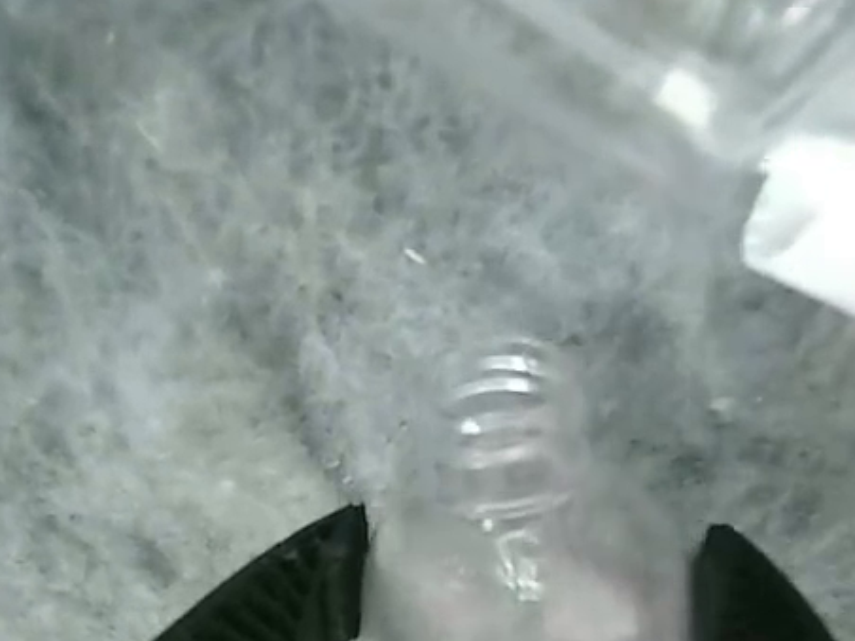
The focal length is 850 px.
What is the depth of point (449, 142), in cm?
10.3
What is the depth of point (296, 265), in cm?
11.2
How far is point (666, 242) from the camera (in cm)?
10.7
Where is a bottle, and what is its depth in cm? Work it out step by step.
Location: (526, 613)
Opposite edges: (366, 596), (683, 596)
Apparent size = 683 - 366 = 317 px
Real size: about 4.4 cm
Depth = focal length * real size / apparent size = 850 * 4.4 / 317 = 11.8 cm
